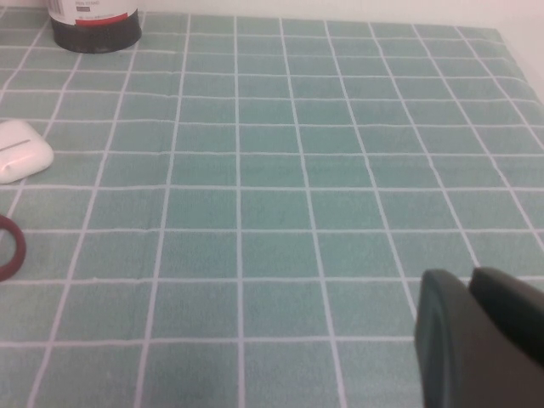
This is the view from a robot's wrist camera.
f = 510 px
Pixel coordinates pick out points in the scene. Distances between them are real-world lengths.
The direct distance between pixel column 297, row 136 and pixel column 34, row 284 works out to 8.4 inches.
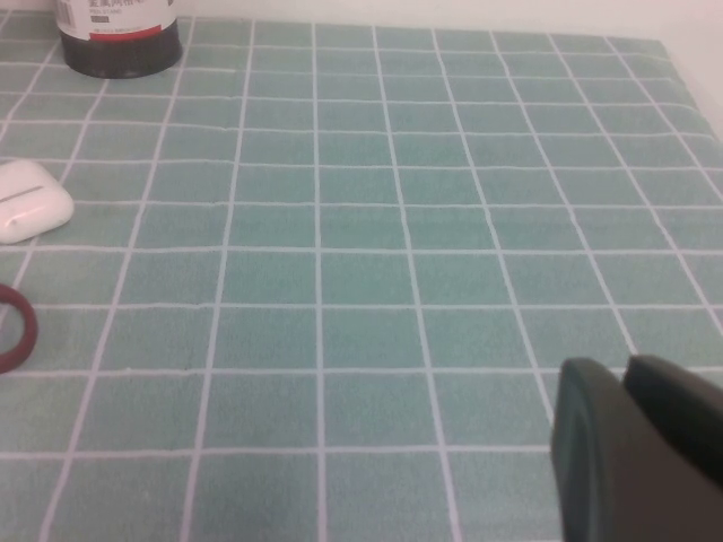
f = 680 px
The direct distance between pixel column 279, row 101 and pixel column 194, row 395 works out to 9.6 inches.
